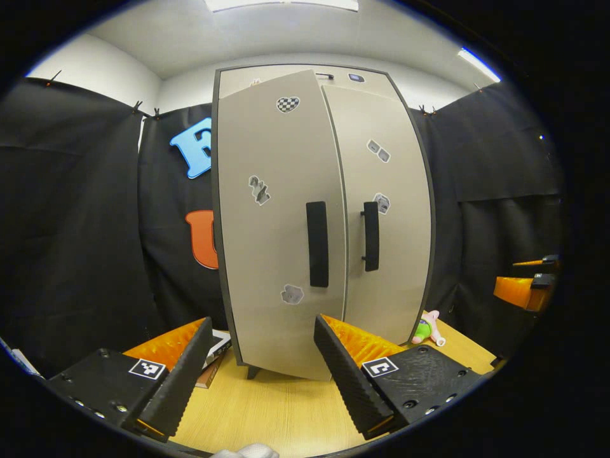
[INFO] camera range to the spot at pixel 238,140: 35.2 centimeters
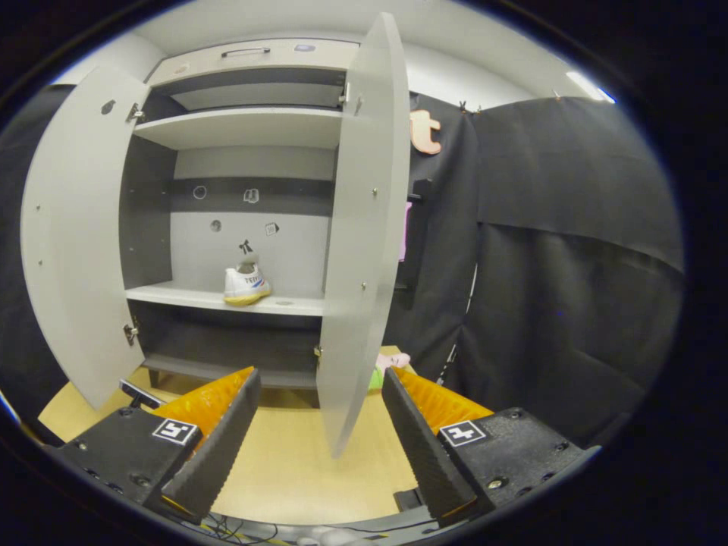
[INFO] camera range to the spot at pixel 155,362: 37.6 centimeters
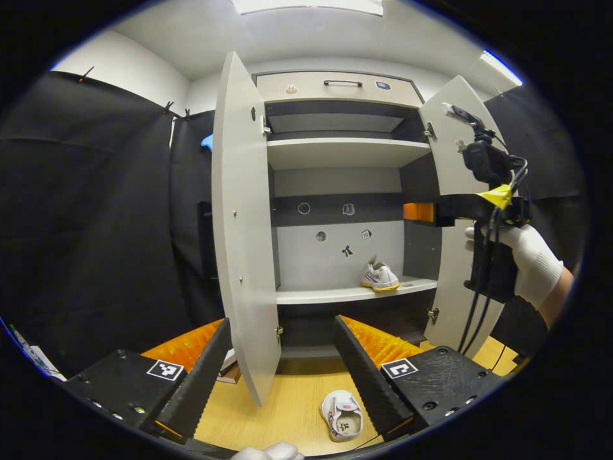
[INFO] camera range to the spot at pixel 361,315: 66.8 centimeters
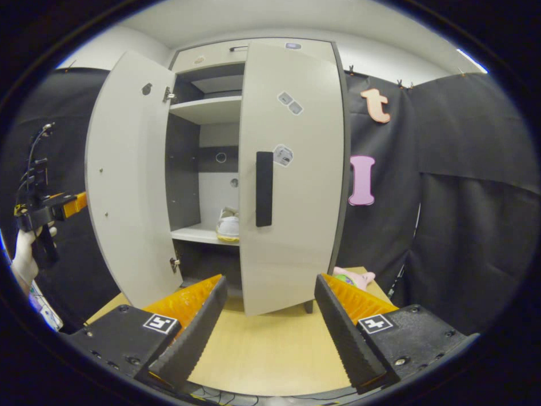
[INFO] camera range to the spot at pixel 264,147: 35.9 centimeters
